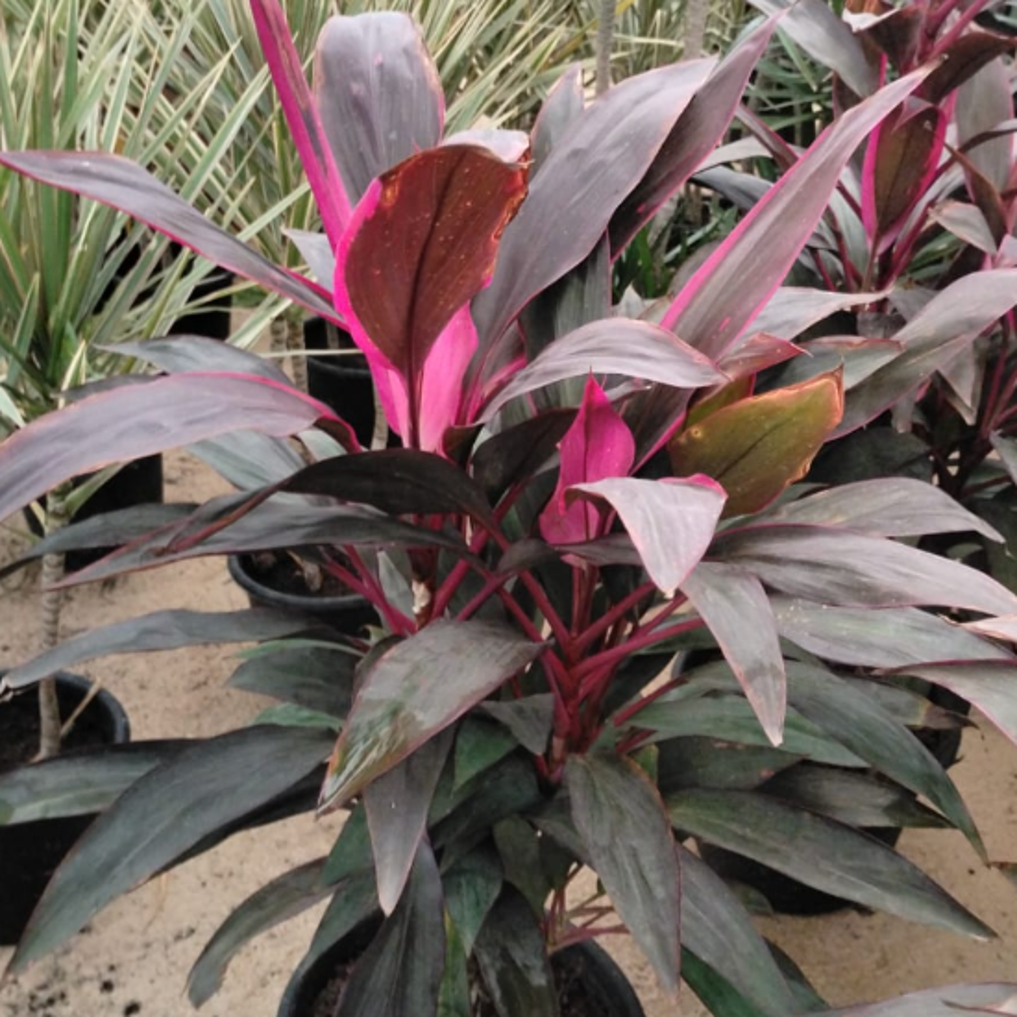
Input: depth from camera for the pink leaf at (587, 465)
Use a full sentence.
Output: Measured from the camera, the pink leaf at (587, 465) is 1.33 m away.
